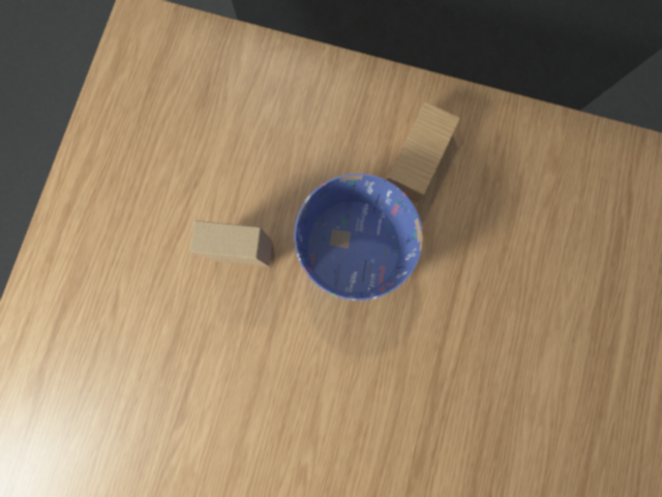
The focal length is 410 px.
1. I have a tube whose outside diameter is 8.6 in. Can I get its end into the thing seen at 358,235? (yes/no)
No
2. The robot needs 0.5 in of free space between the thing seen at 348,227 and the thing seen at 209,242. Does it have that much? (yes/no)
Yes
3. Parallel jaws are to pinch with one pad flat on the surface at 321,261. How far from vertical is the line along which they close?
~0°
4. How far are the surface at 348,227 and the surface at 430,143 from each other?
~5.0 in
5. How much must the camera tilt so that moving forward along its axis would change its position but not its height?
~82°
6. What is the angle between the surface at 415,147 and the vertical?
~90°
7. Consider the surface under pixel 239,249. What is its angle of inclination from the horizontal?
~0°
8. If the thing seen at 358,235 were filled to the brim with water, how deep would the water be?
~2.8 in
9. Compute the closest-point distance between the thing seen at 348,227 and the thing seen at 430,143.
~0.8 in
